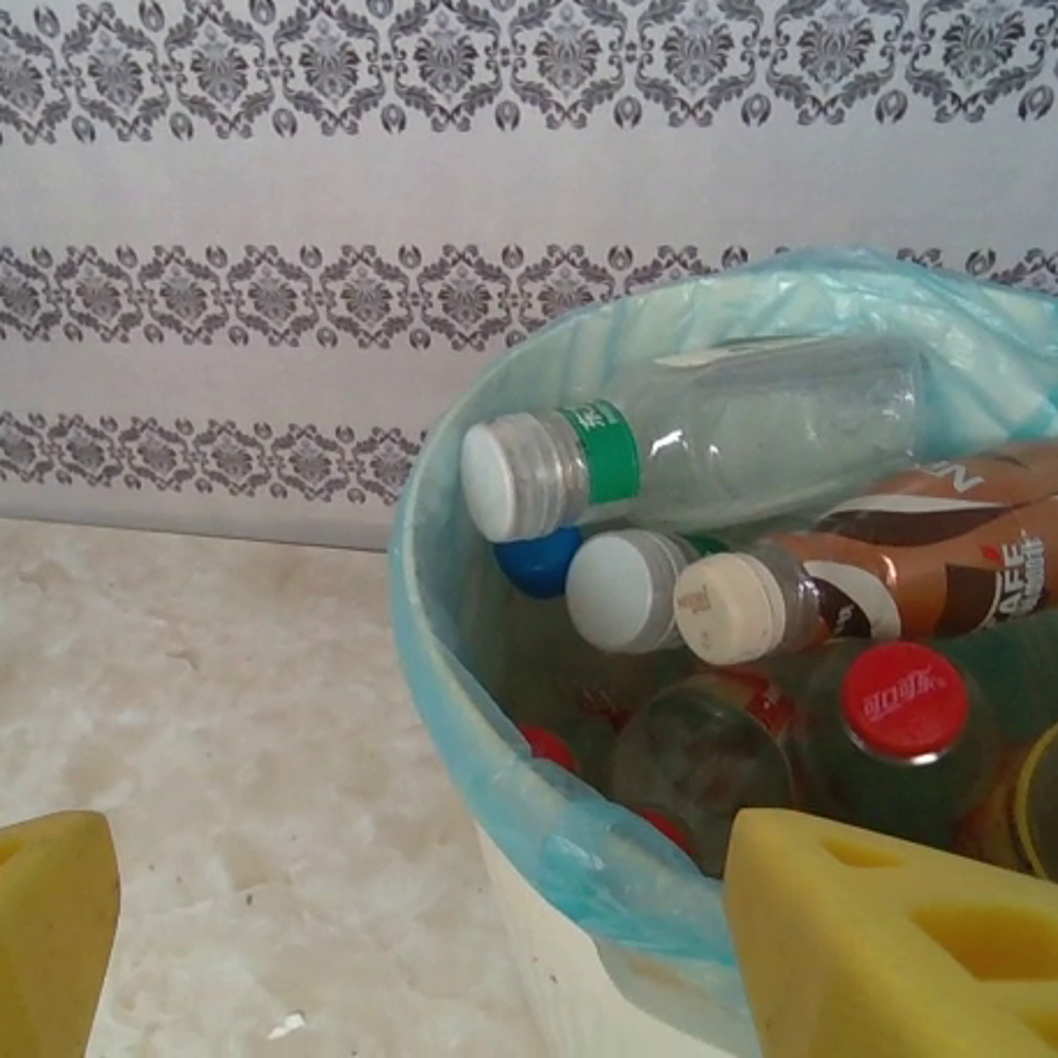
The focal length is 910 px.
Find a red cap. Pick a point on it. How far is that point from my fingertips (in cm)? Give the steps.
Where the fingertips would meet: at (421, 856), depth ≈ 9.3 cm
Red cap: at (906, 700), depth ≈ 25.3 cm
Ahead = object depth - fingertip depth = 25.3 - 9.3 = 16.0 cm
Right of the fingertips ≈ 13.7 cm
Down from the fingertips ≈ 1.7 cm
Total distance = √(ahead² + right² + down²) = √(16.0² + 13.7² + 1.7²) = 21.1 cm
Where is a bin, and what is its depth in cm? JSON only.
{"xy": [616, 929], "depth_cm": 19.0}
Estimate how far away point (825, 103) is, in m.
0.423
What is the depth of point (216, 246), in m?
0.544
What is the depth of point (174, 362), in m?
0.611
